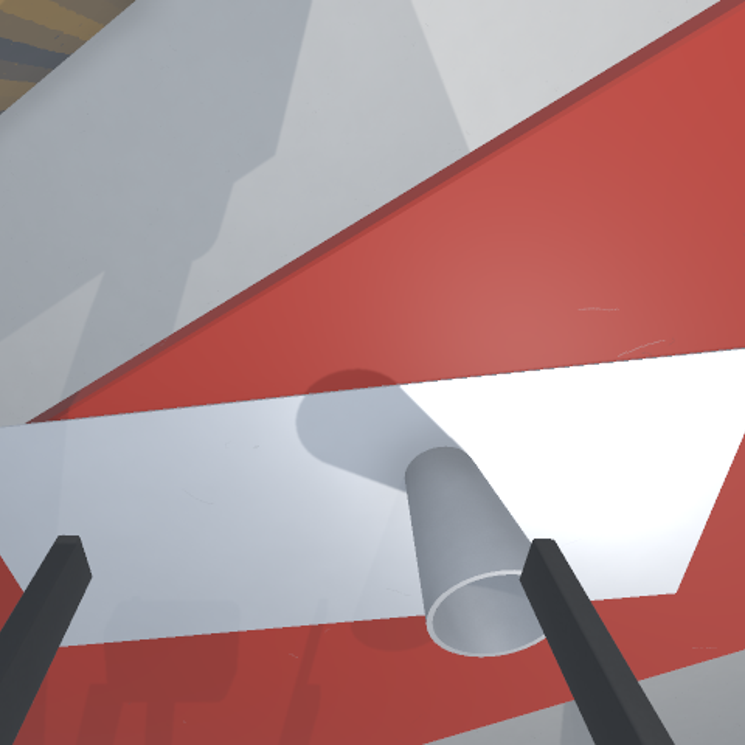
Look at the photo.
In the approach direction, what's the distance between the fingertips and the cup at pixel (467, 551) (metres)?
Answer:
0.082
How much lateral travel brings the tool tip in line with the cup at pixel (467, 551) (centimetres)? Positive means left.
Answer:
-7.9
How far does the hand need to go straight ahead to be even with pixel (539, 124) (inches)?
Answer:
6.8
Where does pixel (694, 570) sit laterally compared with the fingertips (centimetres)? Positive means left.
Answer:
-31.3
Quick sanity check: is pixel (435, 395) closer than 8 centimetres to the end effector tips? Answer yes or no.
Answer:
no
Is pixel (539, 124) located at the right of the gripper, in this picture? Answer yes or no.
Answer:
yes
